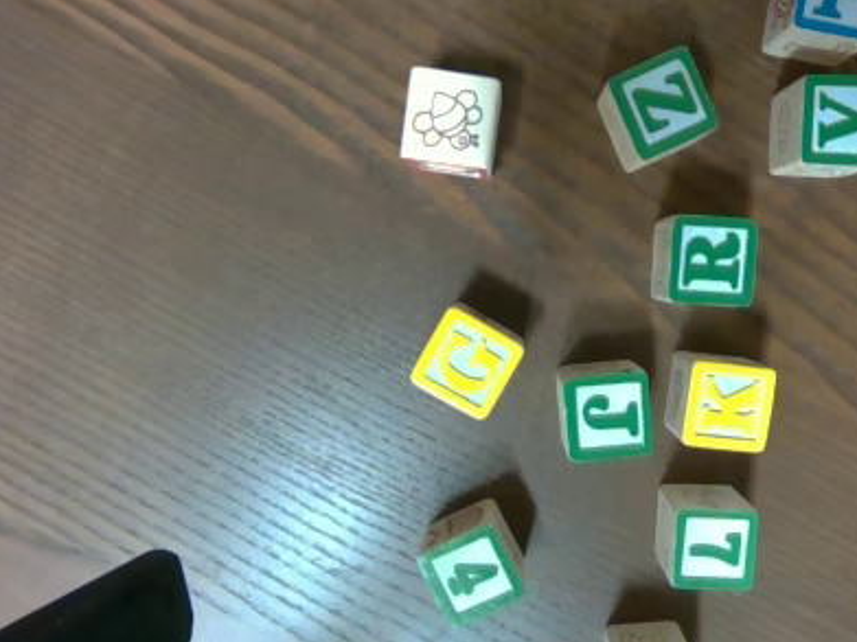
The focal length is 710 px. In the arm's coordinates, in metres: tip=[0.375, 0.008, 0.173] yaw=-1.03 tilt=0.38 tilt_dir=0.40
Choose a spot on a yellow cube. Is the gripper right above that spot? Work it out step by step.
Yellow cube: at (470, 356)
Spot straight below the gripper: (498, 405)
Offset right in the picture ≈ -0.010 m
Offset up in the picture ≈ 0.016 m
Picture right, in the arm's axes = (cos(yaw), sin(yaw)) = (cos(-1.03), sin(-1.03)) = (0.515, -0.857)
Picture up, in the arm's axes = (-sin(yaw), cos(yaw)) = (0.857, 0.515)
Move = offset right * picture right + offset up * picture up = -0.010 * (0.515, -0.857) + 0.016 * (0.857, 0.515) = (0.009, 0.017) m
Target = tip + move = (0.375, 0.008) + (0.009, 0.017) = (0.384, 0.025) m
Distance to move = sqrt(0.009^2 + 0.017^2) = 0.019 m
Lined up (within 0.02 m)? 0.019 < 0.02, so yes
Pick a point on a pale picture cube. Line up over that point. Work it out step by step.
Pale picture cube: at (456, 99)
Spot straight below the gripper: (498, 405)
Offset right in the picture ≈ -0.015 m
Offset up in the picture ≈ 0.102 m
Picture right, in the arm's axes = (cos(yaw), sin(yaw)) = (cos(-1.03), sin(-1.03)) = (0.515, -0.857)
Picture up, in the arm's axes = (-sin(yaw), cos(yaw)) = (0.857, 0.515)
Move = offset right * picture right + offset up * picture up = -0.015 * (0.515, -0.857) + 0.102 * (0.857, 0.515) = (0.080, 0.065) m
Target = tip + move = (0.375, 0.008) + (0.080, 0.065) = (0.455, 0.073) m
Distance to move = sqrt(0.080^2 + 0.065^2) = 0.103 m
Lined up before the move (within 0.02 m)? 0.103 >= 0.02, so no
